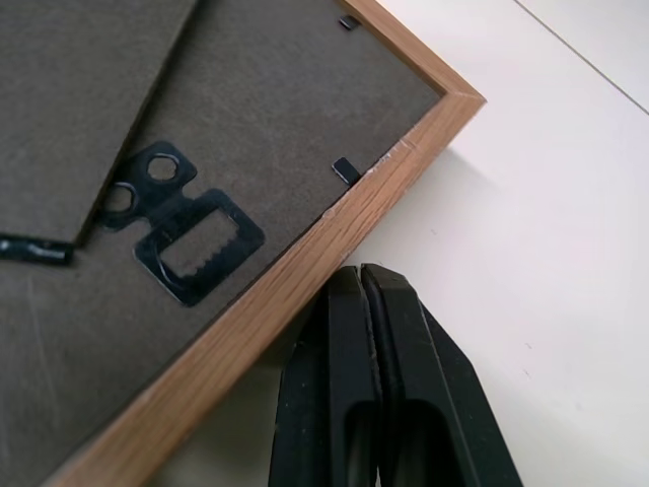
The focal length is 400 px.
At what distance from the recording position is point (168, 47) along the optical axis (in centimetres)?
9.2

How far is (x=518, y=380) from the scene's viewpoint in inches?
4.29

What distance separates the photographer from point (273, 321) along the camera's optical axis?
0.245 feet

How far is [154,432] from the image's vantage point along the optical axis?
0.063 meters

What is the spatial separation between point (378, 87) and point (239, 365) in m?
0.079

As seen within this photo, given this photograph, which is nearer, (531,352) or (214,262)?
(214,262)

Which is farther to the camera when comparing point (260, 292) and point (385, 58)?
point (385, 58)

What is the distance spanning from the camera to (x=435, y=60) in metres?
0.113

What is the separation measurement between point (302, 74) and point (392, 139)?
0.029 m

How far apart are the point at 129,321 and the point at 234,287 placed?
0.064 ft

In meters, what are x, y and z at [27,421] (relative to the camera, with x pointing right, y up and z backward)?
(-0.046, -0.028, -0.062)

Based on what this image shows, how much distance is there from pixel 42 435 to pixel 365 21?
121 mm

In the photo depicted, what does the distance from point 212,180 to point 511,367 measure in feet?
0.308

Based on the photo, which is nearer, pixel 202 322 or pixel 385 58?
pixel 202 322

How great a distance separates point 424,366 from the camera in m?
0.061

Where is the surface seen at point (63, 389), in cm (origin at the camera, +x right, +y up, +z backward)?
(-4.2, -2.4, -6.4)

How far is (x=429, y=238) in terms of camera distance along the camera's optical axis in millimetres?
121

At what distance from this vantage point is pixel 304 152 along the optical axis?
9.5cm

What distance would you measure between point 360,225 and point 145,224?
44 millimetres

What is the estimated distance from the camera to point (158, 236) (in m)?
0.078

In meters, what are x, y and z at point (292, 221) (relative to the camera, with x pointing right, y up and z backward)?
(-0.006, 0.005, -0.087)
